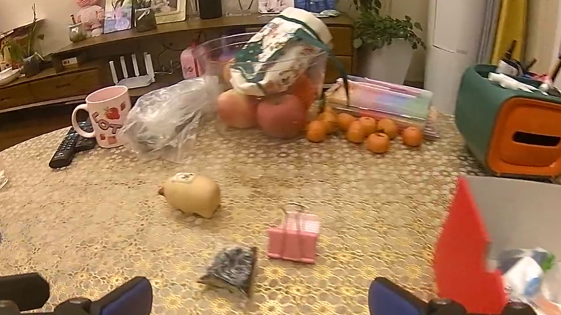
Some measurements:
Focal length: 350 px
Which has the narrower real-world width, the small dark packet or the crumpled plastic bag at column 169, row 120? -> small dark packet
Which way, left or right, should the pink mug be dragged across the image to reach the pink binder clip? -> right
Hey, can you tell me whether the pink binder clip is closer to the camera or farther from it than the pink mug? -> closer
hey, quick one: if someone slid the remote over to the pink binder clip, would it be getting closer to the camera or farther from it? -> closer
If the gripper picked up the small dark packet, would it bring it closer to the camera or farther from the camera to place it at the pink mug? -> farther
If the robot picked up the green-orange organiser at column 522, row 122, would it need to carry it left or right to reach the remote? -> left
